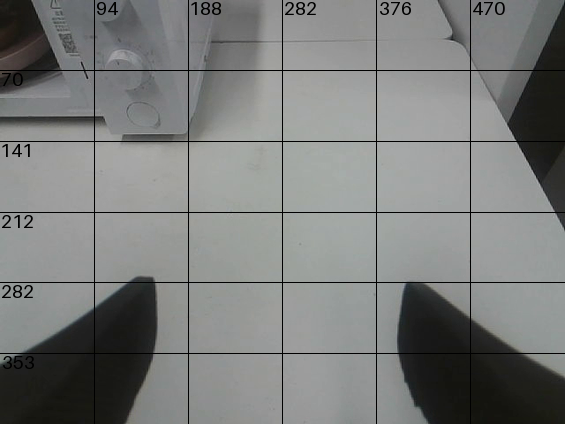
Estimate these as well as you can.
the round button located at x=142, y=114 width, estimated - 3.4 cm
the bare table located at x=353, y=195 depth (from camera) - 45.9 cm
